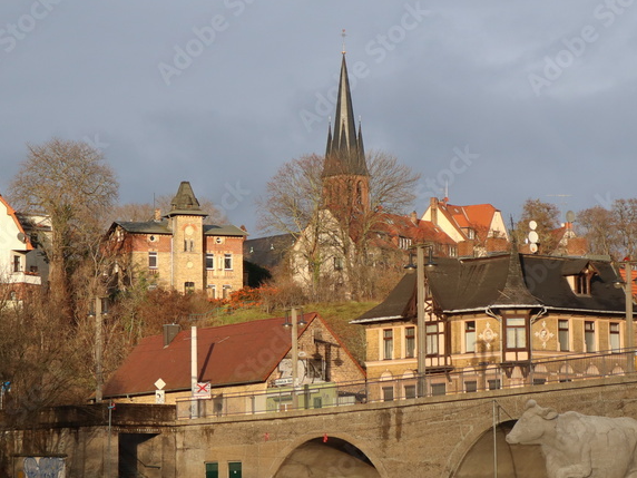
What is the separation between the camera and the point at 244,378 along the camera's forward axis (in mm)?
70400

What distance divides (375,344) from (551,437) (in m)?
29.1

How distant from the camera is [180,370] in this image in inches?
2919

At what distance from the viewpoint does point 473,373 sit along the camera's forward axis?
6187 cm

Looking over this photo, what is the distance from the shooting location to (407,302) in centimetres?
6836

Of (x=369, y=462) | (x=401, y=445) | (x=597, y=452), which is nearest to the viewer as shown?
(x=597, y=452)

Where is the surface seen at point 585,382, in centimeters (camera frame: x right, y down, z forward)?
(859, 463, 4425)

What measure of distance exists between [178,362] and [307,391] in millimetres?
16211

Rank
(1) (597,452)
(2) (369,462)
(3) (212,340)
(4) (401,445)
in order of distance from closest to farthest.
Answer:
(1) (597,452), (4) (401,445), (2) (369,462), (3) (212,340)

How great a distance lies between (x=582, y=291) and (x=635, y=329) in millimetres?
4033

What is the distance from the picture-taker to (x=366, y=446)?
53634 mm

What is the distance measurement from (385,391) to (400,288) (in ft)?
43.8

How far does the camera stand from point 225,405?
66658 millimetres

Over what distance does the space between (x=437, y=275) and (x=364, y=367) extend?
10.9 metres

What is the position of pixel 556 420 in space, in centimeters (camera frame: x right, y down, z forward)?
(724, 553, 4175)

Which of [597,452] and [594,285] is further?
[594,285]

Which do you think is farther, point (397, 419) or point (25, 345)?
point (25, 345)

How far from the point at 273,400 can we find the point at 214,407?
19.1ft

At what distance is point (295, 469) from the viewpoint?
200ft

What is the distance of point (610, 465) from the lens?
134 feet

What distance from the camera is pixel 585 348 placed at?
66.0 meters

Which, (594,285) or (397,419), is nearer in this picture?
(397,419)

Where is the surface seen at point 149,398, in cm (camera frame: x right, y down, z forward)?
(-920, 868, 7435)
